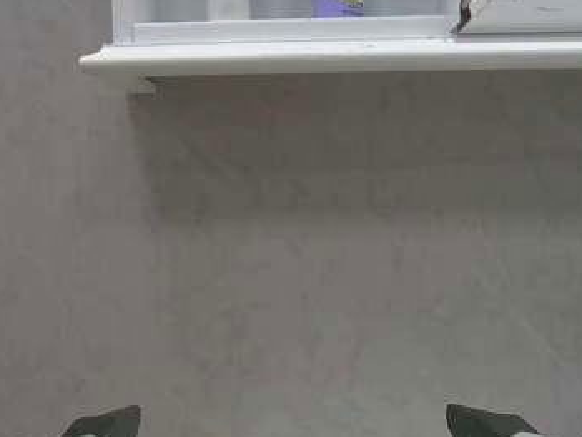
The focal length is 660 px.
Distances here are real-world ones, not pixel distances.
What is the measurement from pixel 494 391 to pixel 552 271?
0.13m

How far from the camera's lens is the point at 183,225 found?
640 mm

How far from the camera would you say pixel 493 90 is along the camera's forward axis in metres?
0.62

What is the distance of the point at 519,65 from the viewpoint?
51.1 cm

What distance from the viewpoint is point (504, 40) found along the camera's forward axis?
50.9 centimetres

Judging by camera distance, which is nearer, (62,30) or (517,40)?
(517,40)

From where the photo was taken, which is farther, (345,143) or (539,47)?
(345,143)

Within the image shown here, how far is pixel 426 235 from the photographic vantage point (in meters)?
0.63

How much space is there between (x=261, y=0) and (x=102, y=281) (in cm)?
31.1

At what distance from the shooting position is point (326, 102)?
2.061 feet

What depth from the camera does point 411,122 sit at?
0.63 m

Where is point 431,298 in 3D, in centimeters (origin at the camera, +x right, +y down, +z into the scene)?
(13.5, 7.8, 63.3)

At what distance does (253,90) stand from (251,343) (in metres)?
0.25

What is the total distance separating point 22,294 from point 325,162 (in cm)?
33.5

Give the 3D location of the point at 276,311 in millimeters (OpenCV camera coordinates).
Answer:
(-14, 92, 640)

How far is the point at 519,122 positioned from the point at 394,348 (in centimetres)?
24.3

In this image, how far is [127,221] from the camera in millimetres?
643

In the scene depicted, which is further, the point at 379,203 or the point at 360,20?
the point at 379,203

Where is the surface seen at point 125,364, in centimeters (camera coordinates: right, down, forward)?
(-16.9, 15.0, 65.1)

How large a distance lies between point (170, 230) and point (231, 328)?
0.12 m

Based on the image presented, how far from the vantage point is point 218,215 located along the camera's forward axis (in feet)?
2.09
